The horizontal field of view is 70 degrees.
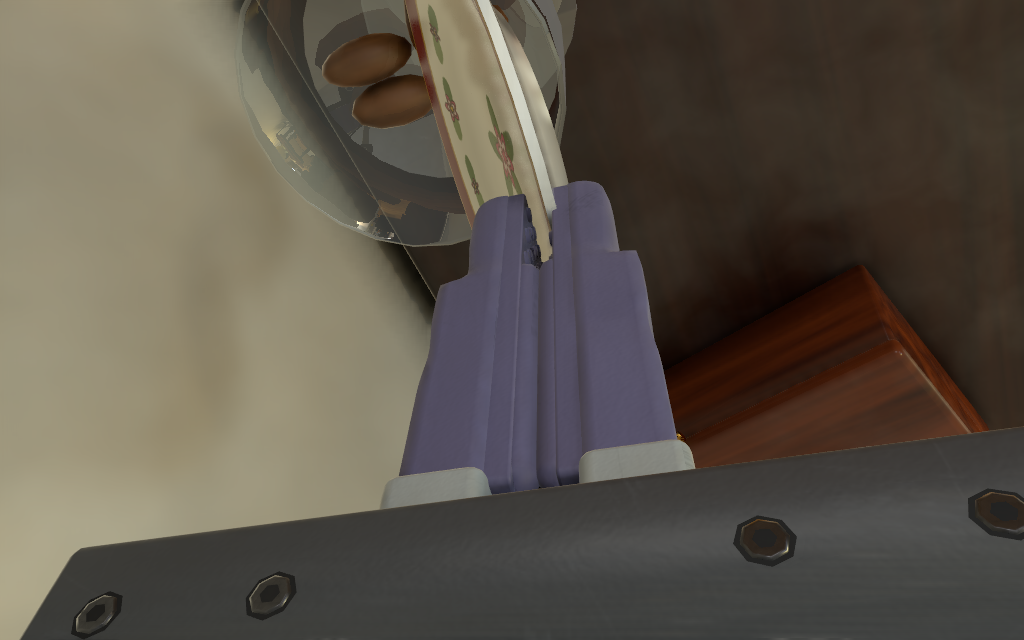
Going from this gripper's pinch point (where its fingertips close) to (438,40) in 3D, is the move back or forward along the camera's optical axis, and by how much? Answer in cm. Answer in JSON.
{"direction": "forward", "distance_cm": 7.3}

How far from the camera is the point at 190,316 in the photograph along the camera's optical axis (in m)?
0.31

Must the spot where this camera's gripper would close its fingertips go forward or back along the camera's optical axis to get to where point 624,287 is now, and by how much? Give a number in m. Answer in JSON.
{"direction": "back", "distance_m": 0.043}

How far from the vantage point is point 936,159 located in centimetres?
37.5

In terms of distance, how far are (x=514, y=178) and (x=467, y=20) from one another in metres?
0.04

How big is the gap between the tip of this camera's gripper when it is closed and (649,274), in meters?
0.30

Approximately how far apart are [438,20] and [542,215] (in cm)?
7.7

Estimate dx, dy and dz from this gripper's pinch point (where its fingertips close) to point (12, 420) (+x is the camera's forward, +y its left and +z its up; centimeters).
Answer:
(7.7, 16.5, -4.6)

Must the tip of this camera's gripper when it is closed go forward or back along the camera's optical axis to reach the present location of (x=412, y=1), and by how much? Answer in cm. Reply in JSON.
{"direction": "forward", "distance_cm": 7.4}

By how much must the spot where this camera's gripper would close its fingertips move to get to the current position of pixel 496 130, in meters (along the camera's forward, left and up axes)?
(0.049, 0.013, 0.037)

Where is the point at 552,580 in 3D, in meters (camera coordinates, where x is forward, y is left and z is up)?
(0.060, -0.003, -0.022)

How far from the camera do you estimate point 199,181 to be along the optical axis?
13.06 inches

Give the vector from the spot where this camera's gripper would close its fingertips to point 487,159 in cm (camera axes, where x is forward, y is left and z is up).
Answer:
(8.1, 1.6, 3.6)

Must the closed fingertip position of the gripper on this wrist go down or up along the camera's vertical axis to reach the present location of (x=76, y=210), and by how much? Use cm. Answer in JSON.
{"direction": "up", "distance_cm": 2.5}

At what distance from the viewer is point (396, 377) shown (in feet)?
1.46

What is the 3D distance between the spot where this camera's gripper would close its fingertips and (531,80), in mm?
40

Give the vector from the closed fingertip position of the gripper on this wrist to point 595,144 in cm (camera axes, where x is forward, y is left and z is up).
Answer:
(24.4, -3.7, 8.0)

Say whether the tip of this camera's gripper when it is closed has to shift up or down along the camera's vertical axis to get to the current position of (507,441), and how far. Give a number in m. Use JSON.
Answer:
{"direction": "down", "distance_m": 0.030}

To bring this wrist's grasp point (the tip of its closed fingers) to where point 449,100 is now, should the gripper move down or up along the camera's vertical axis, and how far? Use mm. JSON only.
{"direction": "up", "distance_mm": 58}

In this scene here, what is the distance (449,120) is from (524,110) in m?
0.13
